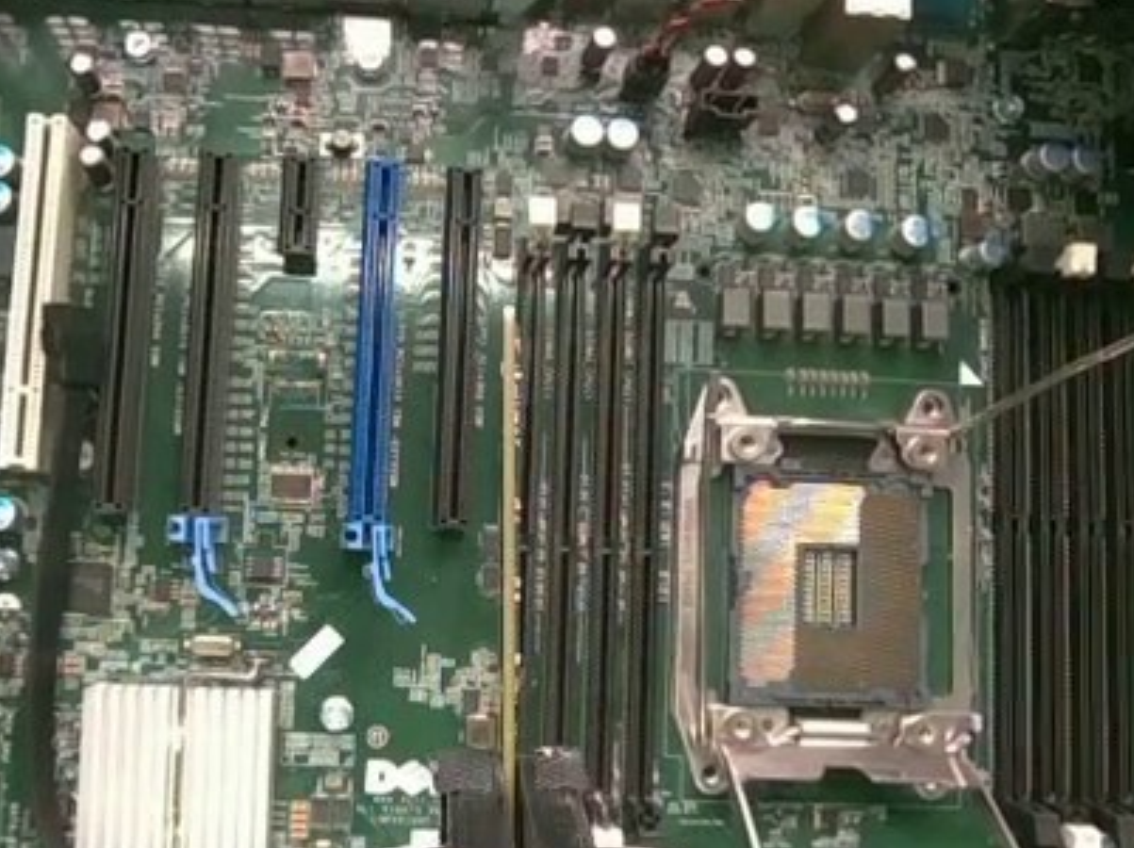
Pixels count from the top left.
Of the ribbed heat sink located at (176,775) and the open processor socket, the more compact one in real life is the ribbed heat sink.
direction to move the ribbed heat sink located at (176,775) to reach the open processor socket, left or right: right
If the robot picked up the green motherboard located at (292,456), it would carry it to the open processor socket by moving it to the right in the frame.
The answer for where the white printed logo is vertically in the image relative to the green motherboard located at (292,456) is down.
